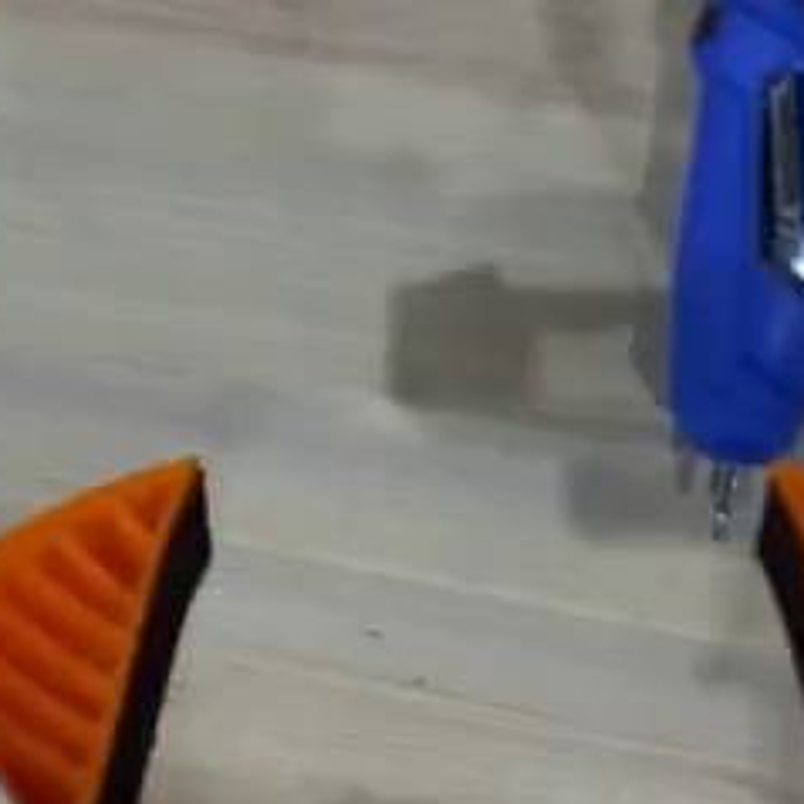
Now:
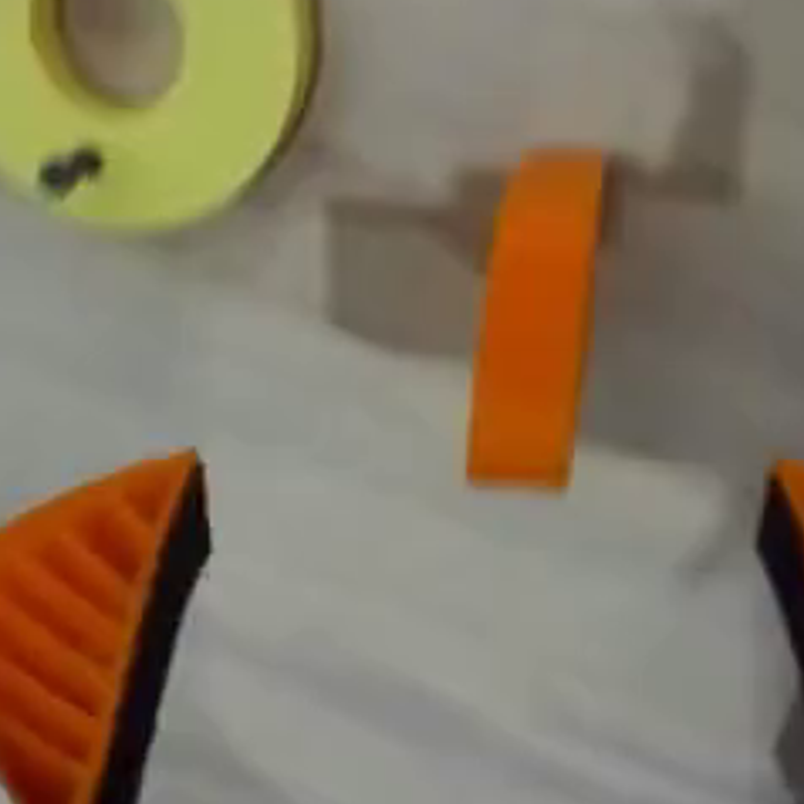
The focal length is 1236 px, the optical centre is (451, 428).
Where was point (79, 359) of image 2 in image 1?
out of view
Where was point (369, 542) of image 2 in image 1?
[188, 242]
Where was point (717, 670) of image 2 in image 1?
[543, 287]
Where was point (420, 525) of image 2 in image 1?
[228, 208]
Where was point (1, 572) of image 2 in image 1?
on the gripper
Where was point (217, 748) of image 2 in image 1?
hidden
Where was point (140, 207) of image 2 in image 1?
out of view
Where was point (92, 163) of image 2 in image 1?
out of view
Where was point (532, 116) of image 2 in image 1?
out of view
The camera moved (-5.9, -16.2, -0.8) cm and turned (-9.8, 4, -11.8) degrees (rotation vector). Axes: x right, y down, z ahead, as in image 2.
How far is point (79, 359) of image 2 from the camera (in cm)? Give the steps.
Match in image 1: out of view, so can't triangulate
Estimated depth ≈ 33.4 cm
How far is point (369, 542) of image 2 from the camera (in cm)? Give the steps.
Match in image 1: (188, 242)
Lens distortion: small
Corrected for the turn = (188, 242) rotated by (9.8, -4, 11.8) degrees = (152, -49)
Parallax in y = -49 - 542 = -591 px
Pixels from centre = -49 - 428 = -477 px
Depth = (focal length · move down - pixels from centre · move ahead) / parallax = (1236 · (-16.2) - (-477) · (-0.8)) / (-591) = (-20023.2 - 381.6) / (-591) = -20404.8 / (-591) = 34.5 cm
